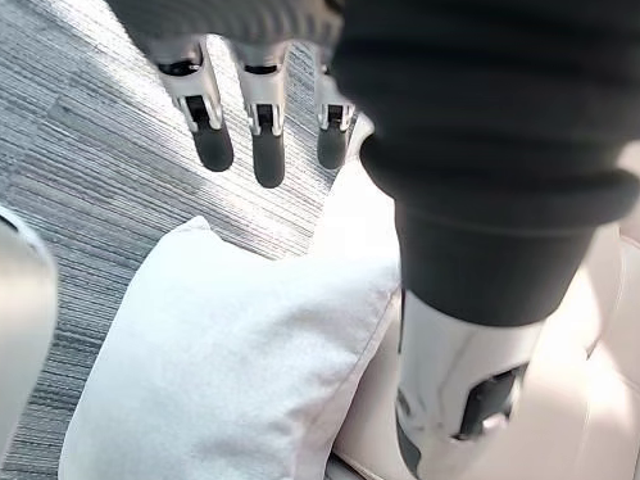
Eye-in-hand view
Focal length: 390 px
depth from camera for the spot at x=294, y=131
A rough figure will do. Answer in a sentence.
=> The spot at x=294, y=131 is at a depth of 70 cm.
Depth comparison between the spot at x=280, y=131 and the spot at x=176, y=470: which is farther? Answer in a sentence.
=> Of the spot at x=280, y=131 and the spot at x=176, y=470, the one farther from the camera is the spot at x=176, y=470.
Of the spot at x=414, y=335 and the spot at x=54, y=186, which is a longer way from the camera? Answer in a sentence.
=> Seen from the camera, of the spot at x=414, y=335 and the spot at x=54, y=186 the further one is the spot at x=54, y=186.
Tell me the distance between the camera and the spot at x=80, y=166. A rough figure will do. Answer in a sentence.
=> The distance between the camera and the spot at x=80, y=166 comes out to 53 cm.
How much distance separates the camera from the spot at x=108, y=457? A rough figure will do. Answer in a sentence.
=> Along the camera's viewing axis, the spot at x=108, y=457 is 36 cm out.
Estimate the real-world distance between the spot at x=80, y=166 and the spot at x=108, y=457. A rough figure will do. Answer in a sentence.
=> The Euclidean distance from the spot at x=80, y=166 to the spot at x=108, y=457 measures 36 cm.
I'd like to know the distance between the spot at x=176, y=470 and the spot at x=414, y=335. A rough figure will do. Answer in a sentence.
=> Taking depth into account, the spot at x=176, y=470 and the spot at x=414, y=335 are 30 cm apart.
